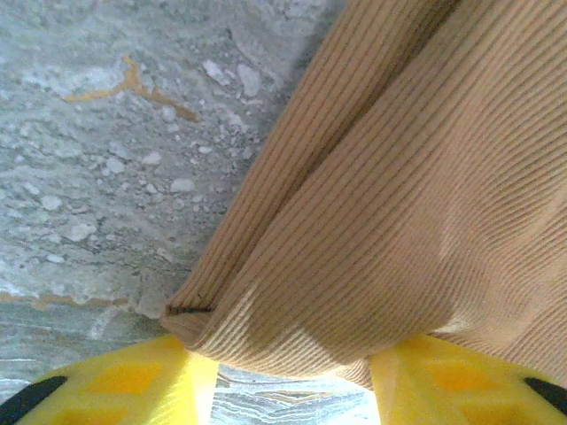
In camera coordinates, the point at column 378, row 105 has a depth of 0.063 meters.
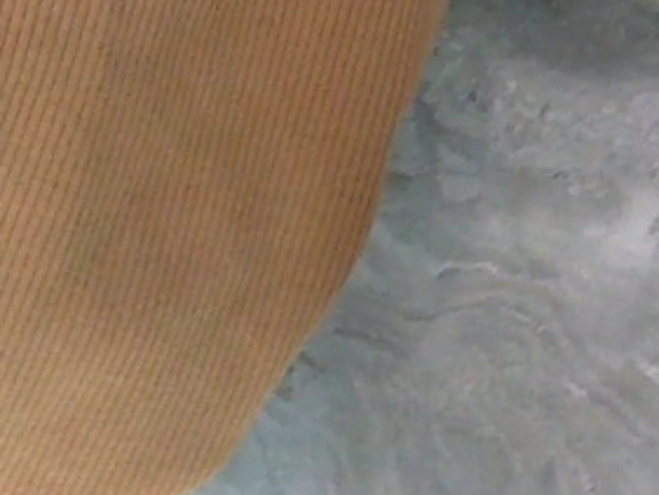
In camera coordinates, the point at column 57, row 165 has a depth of 0.122 meters.
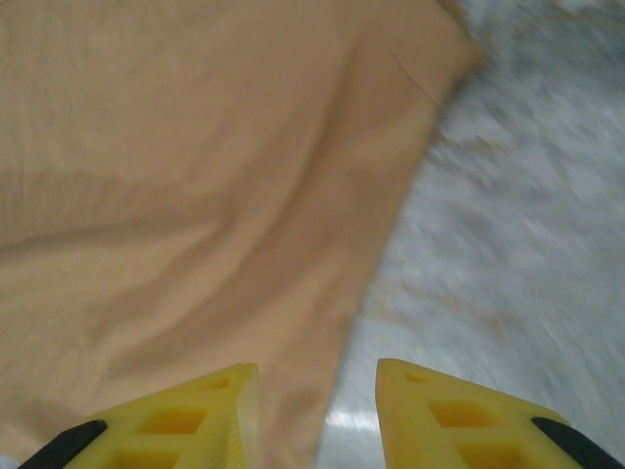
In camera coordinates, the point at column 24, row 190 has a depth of 0.282 meters.
